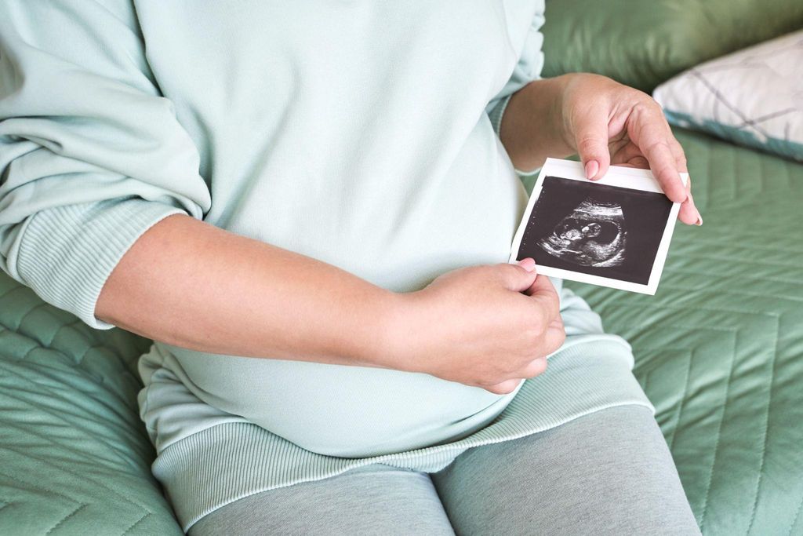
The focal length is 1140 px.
the ribbed cuff at (82, 249) width, estimated (meters)	0.093
the ultrasound photo at (597, 227)_width (meters)	0.107
direct distance the sweatshirt hem at (285, 461)–the ribbed cuff at (82, 249) (meters)	0.214
